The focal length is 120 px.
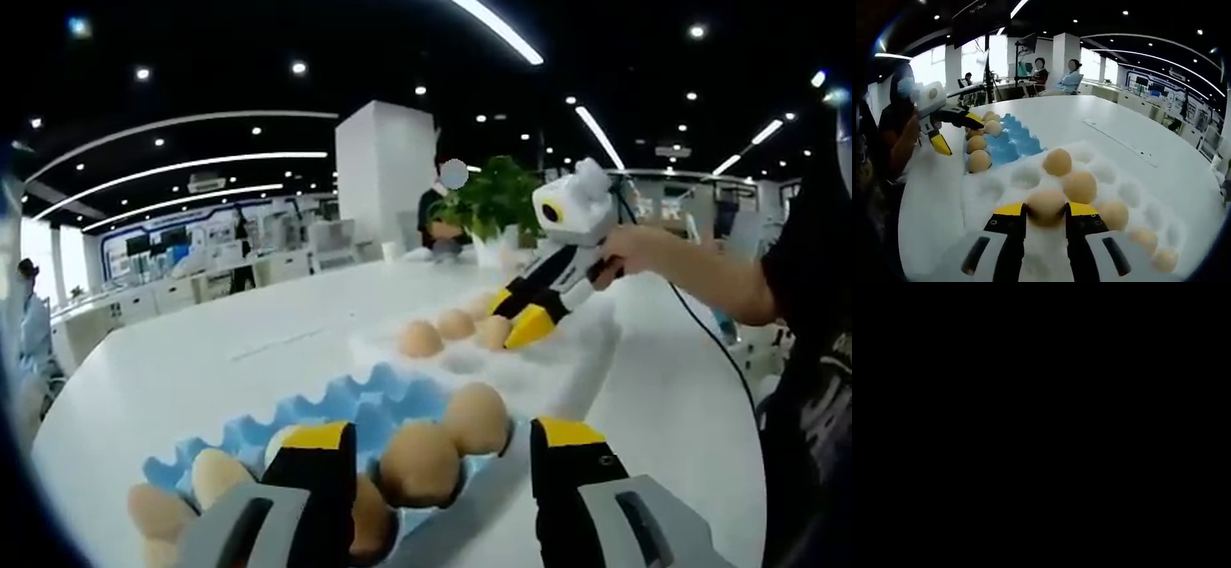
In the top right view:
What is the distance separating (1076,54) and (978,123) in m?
4.70

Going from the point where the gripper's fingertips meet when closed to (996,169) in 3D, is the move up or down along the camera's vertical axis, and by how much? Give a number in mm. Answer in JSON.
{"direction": "up", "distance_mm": 20}

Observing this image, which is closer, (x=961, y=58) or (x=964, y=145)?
(x=964, y=145)

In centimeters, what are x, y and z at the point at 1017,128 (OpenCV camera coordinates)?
(-7.1, -4.2, 29.8)

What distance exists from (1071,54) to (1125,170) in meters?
4.53

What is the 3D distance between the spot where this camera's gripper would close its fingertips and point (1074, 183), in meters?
0.03

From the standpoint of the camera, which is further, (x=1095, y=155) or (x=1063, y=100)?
(x=1063, y=100)

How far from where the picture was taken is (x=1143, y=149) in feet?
0.94

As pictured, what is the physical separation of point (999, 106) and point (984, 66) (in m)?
0.32

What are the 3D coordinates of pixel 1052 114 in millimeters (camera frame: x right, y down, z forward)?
(29, -124, 480)

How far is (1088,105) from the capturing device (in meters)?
0.66

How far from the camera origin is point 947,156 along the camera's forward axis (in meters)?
0.23

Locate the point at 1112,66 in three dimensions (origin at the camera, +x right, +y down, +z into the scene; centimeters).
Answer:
(380.1, -443.8, 520.5)

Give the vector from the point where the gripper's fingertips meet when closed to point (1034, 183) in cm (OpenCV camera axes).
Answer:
(-2.6, -0.7, 2.7)

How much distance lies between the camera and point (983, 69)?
1.943 ft

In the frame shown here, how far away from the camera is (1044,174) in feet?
0.55

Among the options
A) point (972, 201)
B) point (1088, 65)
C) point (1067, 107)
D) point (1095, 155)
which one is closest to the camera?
point (972, 201)

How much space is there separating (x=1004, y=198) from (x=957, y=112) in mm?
207

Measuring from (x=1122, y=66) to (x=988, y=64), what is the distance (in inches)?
311.90

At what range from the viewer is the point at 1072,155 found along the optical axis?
0.667 ft

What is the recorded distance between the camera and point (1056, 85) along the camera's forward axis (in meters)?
2.05

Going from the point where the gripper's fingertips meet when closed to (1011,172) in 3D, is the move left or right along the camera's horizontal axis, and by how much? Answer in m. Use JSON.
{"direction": "left", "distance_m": 0.060}

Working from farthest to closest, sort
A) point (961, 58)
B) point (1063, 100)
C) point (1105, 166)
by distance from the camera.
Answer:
1. point (961, 58)
2. point (1063, 100)
3. point (1105, 166)

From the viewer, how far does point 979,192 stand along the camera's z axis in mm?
134

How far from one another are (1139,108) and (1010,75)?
12.888 feet

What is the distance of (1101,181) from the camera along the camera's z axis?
0.16m
